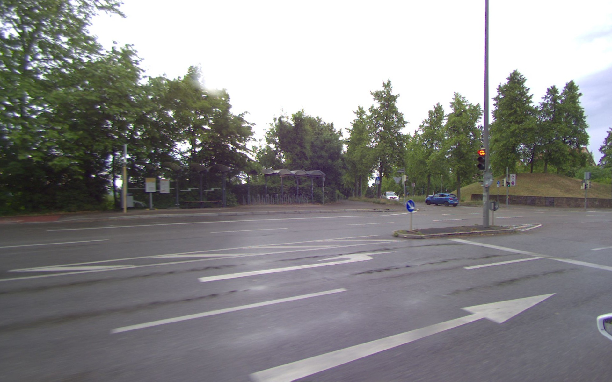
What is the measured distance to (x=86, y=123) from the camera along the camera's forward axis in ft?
53.0

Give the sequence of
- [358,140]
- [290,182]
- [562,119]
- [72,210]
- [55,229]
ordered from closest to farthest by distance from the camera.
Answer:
[55,229] < [72,210] < [290,182] < [358,140] < [562,119]

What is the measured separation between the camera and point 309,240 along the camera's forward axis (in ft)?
28.8

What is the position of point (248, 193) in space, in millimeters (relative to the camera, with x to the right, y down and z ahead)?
(-4629, 6, 24194)

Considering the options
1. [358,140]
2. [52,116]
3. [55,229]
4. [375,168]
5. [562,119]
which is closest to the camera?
[55,229]

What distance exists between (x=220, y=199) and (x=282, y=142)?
945 cm

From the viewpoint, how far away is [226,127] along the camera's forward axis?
20.0m

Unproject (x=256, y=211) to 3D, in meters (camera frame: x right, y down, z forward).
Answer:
(-3.07, 1.02, 18.70)

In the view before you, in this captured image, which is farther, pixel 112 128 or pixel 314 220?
pixel 112 128

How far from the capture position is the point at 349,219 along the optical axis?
15143 mm

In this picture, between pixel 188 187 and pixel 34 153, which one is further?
pixel 188 187

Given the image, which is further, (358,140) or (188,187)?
(358,140)

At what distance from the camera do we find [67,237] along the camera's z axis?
8.89 metres

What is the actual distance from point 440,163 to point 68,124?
3727 centimetres

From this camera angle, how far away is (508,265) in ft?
21.0

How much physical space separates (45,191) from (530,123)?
55.4 metres

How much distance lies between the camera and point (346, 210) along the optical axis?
20.9 metres

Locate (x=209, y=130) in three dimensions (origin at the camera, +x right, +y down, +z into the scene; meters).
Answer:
(-6.31, -3.88, 20.08)

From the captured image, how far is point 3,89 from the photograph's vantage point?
1376 centimetres

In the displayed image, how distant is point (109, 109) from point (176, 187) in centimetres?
633

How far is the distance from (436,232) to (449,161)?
1264 inches

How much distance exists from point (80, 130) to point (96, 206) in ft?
14.5

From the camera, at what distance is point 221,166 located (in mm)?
22697
